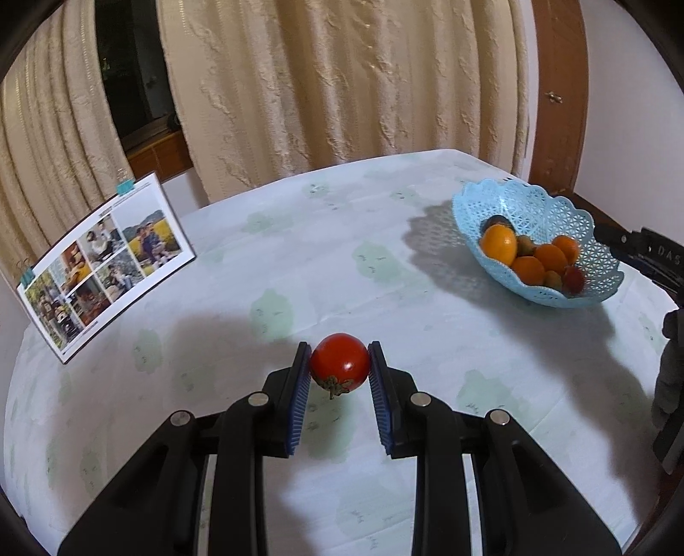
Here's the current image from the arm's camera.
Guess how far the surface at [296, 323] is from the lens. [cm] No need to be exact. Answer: about 24 centimeters
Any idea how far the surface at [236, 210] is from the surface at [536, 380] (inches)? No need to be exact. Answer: about 18 inches
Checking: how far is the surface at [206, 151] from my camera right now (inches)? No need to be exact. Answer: about 20 inches
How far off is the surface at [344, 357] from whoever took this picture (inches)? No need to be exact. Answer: about 4 inches
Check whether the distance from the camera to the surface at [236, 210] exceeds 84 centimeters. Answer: no
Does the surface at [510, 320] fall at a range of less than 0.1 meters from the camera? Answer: no
